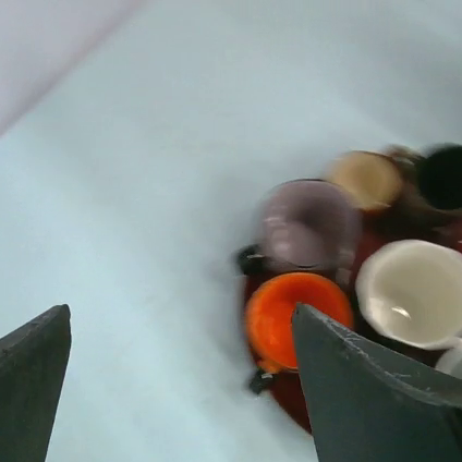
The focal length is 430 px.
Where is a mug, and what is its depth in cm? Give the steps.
Position in the image: (421, 293)
Edge pixels: (428, 242), (442, 348)
Size in the image = sqrt((442 - 428)**2 + (348 - 242)**2) = 107 px
Real size ~ 8.1 cm
Distance from the camera = focal length * real size / size in the image = 430 * 8.1 / 107 = 32.6 cm
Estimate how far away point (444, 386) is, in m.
0.08
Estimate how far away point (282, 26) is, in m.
0.54
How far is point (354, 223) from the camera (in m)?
0.38
